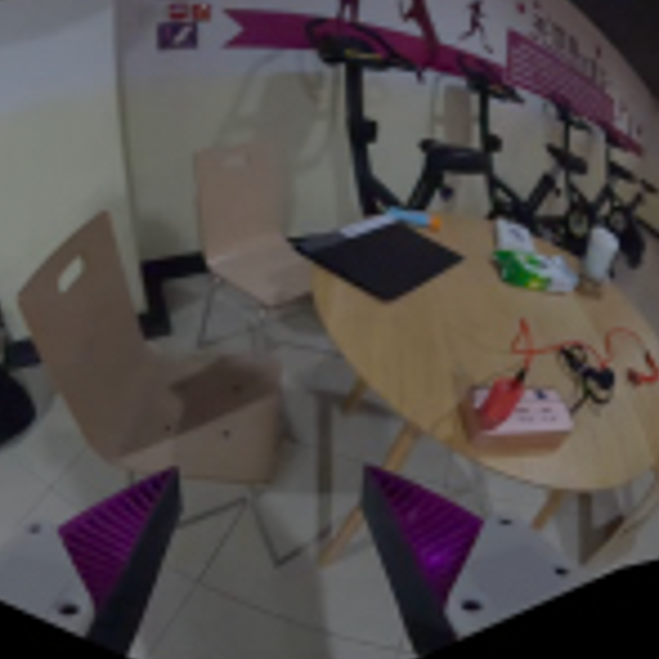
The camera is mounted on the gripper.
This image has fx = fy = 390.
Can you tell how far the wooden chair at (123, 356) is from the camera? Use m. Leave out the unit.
0.853
